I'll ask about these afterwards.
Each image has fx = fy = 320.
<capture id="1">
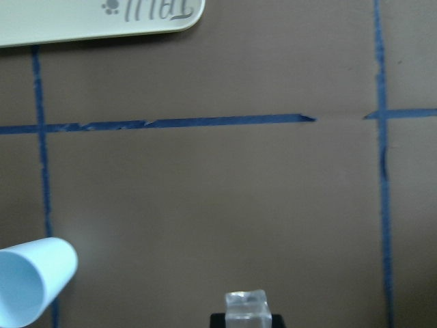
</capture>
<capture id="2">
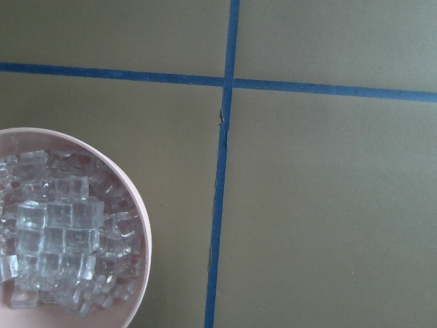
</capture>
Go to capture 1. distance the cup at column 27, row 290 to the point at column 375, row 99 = 44.5 centimetres
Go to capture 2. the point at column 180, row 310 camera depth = 35.2 centimetres
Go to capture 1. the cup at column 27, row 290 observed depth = 35.4 centimetres
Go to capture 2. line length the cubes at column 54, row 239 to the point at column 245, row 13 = 30.0 centimetres
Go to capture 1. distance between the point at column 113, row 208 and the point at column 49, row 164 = 9.2 centimetres
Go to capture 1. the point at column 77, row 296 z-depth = 38.1 centimetres
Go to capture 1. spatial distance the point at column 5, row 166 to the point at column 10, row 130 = 4.3 centimetres
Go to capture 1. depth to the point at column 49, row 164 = 37.6 centimetres
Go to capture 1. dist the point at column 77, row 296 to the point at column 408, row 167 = 41.6 centimetres
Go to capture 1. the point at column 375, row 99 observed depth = 35.3 centimetres
